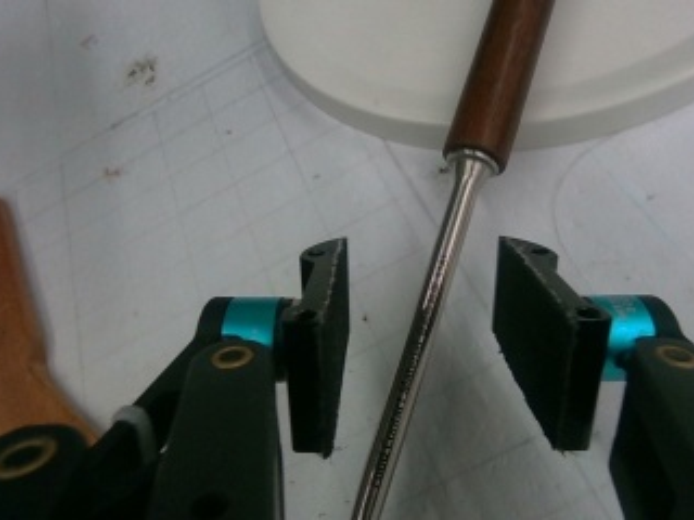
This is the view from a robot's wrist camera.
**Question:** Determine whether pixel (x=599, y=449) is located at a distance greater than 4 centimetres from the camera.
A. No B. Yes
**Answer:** B.

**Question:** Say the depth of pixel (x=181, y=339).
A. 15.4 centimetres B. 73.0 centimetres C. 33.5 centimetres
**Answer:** A.

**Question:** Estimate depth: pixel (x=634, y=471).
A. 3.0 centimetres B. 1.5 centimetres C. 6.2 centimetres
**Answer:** C.

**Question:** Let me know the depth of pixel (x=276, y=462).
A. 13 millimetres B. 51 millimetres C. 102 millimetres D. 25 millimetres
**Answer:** B.

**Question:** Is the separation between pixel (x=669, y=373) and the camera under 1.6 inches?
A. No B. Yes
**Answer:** A.

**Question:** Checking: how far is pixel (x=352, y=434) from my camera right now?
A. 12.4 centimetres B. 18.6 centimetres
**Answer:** A.

